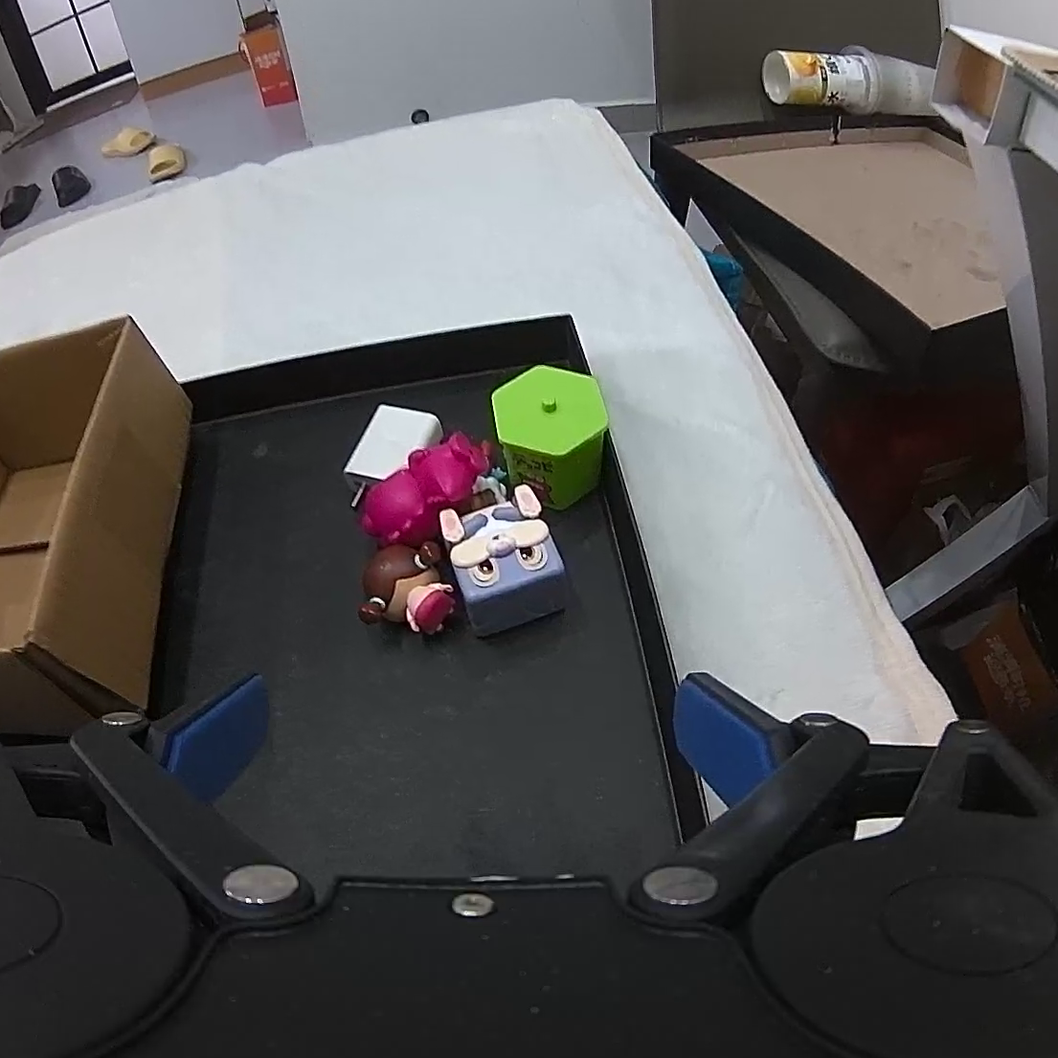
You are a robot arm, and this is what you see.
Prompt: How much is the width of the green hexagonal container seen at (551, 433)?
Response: 1.9 inches

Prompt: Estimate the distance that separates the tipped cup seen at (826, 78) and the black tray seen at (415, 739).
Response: 28.8 inches

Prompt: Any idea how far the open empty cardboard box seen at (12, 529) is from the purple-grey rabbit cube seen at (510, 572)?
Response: 12.0 inches

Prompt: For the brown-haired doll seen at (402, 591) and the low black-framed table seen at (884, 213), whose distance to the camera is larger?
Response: the low black-framed table

